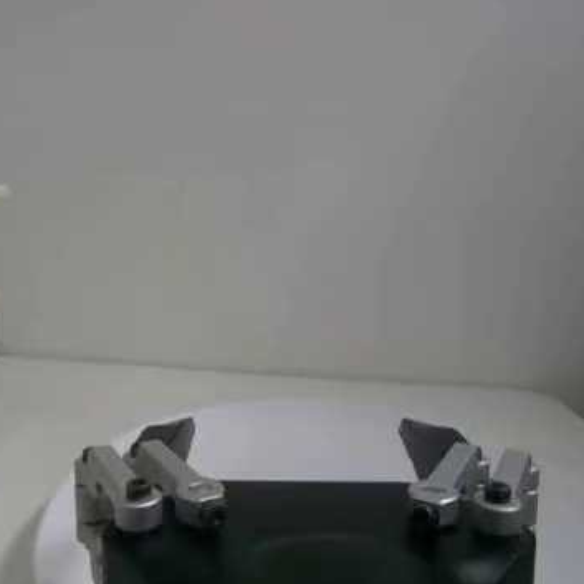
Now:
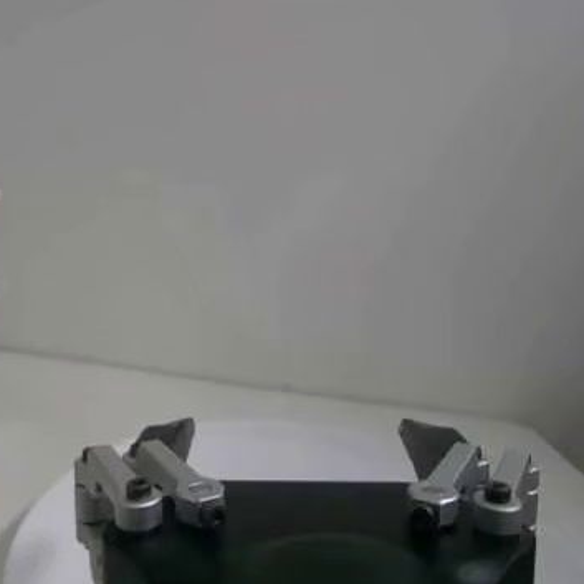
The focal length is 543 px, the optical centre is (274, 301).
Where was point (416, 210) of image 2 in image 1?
[418, 186]
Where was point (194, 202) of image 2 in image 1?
[198, 195]
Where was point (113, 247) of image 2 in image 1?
[123, 246]
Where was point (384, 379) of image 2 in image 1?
[400, 357]
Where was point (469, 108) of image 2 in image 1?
[463, 79]
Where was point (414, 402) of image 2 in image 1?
[430, 380]
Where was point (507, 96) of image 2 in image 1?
[501, 65]
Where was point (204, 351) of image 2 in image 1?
[219, 342]
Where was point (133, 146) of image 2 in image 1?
[135, 145]
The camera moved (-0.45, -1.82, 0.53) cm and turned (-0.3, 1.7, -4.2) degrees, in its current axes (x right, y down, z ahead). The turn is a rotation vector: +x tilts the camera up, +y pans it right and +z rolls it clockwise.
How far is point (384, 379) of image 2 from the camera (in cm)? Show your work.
Same point in image 1: (400, 357)
Lens distortion: small
Corrected for the turn = (400, 357) rotated by (0.3, -1.7, 4.2) degrees = (379, 362)
Parallax in y = 362 - 379 = -17 px
Pixels from centre = 362 - 301 = 61 px
Depth = (focal length * move down - pixels from centre * move ahead) / parallax = (543 * (-1.82) - 61 * 0.53) / (-17) = (-988.26 - 32.33) / (-17) = -1020.59 / (-17) = 60.0 cm
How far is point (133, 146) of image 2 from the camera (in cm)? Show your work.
Same point in image 1: (135, 145)
Lens distortion: small
Corrected for the turn = (135, 145) rotated by (0.3, -1.7, 4.2) degrees = (130, 130)
Parallax in y = 130 - 146 = -16 px
Pixels from centre = 130 - 301 = -171 px
Depth = (focal length * move down - pixels from centre * move ahead) / parallax = (543 * (-1.82) - (-171) * 0.53) / (-16) = (-988.26 - (-90.63)) / (-16) = -897.63 / (-16) = 56.1 cm
